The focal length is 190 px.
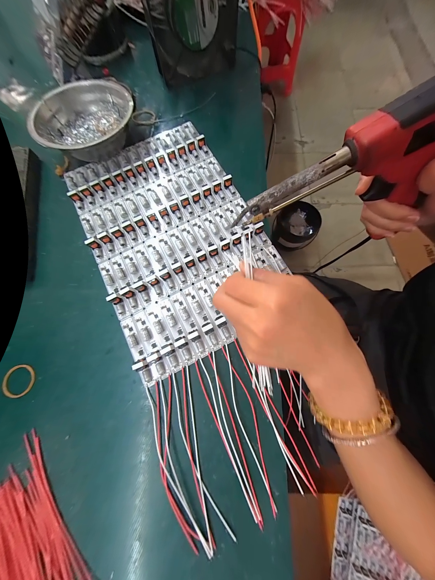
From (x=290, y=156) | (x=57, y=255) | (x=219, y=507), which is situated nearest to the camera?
(x=219, y=507)

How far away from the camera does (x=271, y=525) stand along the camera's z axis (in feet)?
0.513

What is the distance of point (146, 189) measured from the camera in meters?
0.246

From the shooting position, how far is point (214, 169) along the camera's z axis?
0.249 metres

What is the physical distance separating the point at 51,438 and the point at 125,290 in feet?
0.503

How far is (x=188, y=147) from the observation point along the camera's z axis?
0.832ft

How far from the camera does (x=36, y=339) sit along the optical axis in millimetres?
199

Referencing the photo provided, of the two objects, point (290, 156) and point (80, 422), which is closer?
point (80, 422)

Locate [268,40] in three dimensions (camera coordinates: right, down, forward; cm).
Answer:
(36.8, -181.4, 135.5)

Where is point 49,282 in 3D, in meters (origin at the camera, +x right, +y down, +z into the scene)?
(-0.194, -0.009, 0.216)

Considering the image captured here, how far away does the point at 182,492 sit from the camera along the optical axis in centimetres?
16.2

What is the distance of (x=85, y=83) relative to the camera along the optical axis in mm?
258

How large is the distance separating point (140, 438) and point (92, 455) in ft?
0.147

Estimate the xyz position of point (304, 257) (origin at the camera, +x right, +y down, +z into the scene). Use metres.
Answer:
(0.467, -0.175, 1.001)

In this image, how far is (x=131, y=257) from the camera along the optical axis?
8.69 inches

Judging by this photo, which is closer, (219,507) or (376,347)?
(219,507)

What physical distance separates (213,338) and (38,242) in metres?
0.249

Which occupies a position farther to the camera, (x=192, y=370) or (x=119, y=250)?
(x=119, y=250)

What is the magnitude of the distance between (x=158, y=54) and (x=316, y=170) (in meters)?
0.324

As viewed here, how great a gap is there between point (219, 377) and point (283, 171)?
59.21 inches

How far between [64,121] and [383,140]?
0.384m

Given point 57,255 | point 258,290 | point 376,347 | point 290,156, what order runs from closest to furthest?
1. point 258,290
2. point 57,255
3. point 376,347
4. point 290,156

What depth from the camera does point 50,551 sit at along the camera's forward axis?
0.502 feet
